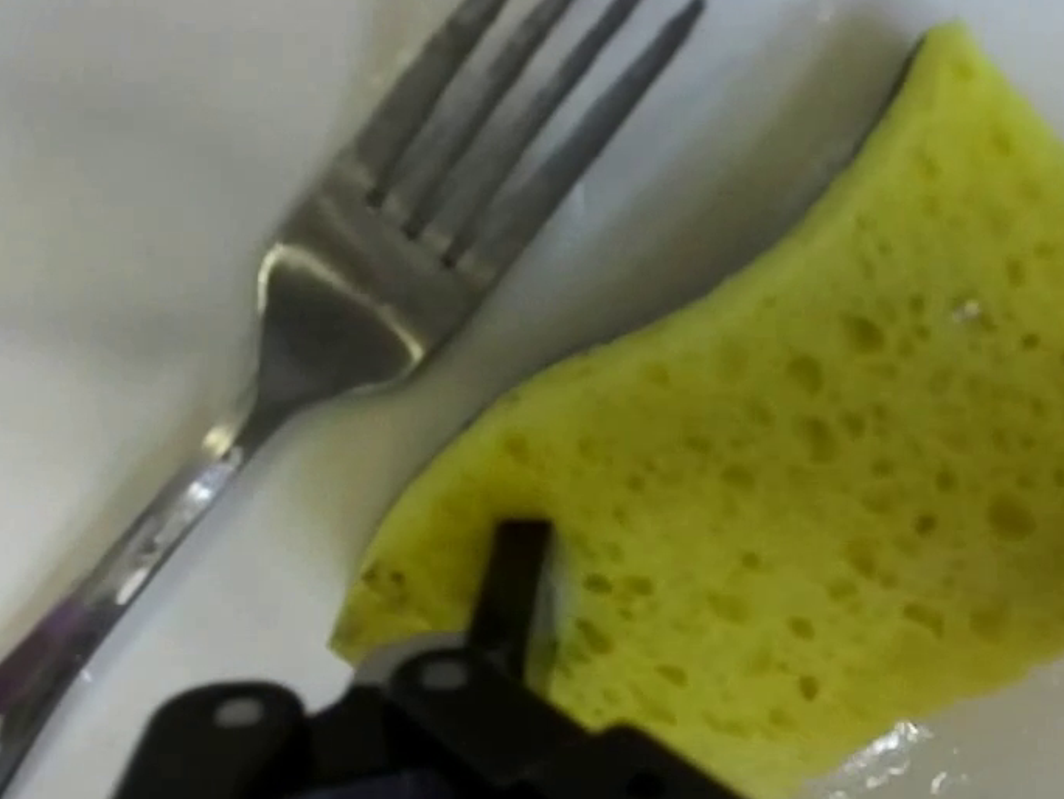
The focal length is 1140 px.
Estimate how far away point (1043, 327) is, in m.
0.14
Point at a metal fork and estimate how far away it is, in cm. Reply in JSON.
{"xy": [399, 238], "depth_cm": 15.4}
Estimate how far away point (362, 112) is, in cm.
15.1
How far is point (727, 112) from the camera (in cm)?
15.3
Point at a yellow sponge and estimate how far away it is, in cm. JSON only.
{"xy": [861, 476], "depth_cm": 15.1}
